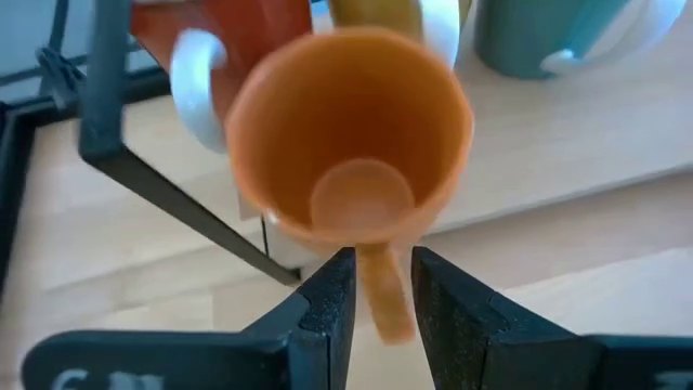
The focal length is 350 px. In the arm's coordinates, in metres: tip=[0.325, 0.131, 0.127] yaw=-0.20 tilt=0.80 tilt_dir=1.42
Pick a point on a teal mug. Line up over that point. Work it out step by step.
Teal mug: at (537, 36)
Where the gripper would land: (380, 270)
Gap right in the image ≈ 0.101 m
Gap up in the image ≈ 0.150 m
Image right, in the arm's axes = (cos(yaw), sin(yaw)) = (cos(-0.20), sin(-0.20)) = (0.980, -0.199)
Image up, in the arm's axes = (-sin(yaw), cos(yaw)) = (0.199, 0.980)
Move = gap right × image right + gap up × image up = 0.101 × (0.980, -0.199) + 0.150 × (0.199, 0.980) = (0.129, 0.127) m
New position = tip + move = (0.325, 0.131) + (0.129, 0.127) = (0.454, 0.258) m
Distance to move = √(0.129² + 0.127²) = 0.181 m
Already lined up (within 0.02 m)? 0.181 ≥ 0.02, so no
